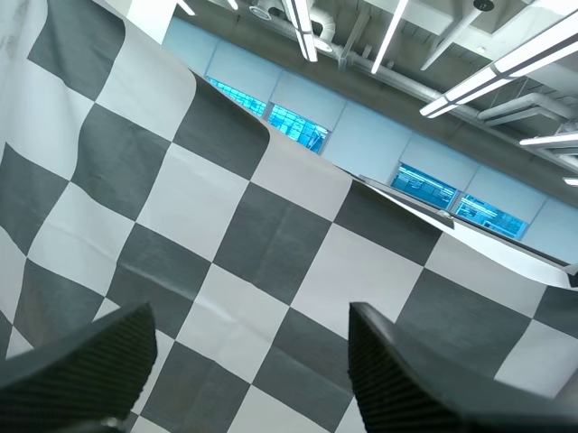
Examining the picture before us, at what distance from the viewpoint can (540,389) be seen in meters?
0.51

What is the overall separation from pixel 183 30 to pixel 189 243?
658.2 cm

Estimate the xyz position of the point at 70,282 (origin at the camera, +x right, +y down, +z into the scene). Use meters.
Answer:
(-0.399, 0.114, 0.628)

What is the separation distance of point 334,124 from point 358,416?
18.850 feet

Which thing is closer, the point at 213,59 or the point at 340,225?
the point at 340,225

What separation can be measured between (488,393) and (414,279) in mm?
506

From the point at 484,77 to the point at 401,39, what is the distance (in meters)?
1.89

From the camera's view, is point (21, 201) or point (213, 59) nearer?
point (21, 201)

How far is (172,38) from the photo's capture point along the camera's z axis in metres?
6.05

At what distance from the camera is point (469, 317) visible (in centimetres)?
52.8

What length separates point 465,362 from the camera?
526 mm

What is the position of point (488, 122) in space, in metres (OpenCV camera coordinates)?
(3.081, -1.535, 5.434)

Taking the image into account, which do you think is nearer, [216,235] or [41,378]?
[41,378]

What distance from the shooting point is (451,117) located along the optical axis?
5.63m

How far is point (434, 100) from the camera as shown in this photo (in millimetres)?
5023

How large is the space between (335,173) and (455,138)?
5893 millimetres

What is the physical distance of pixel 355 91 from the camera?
5.77 meters

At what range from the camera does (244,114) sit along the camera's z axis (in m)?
0.54

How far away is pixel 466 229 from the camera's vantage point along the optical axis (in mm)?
478

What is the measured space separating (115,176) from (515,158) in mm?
6377

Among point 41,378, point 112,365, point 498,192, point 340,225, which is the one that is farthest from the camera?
point 498,192

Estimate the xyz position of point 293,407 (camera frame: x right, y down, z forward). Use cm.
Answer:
(0.4, 30.8, 57.1)

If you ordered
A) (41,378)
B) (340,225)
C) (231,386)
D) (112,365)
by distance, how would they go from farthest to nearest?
1. (231,386)
2. (340,225)
3. (112,365)
4. (41,378)
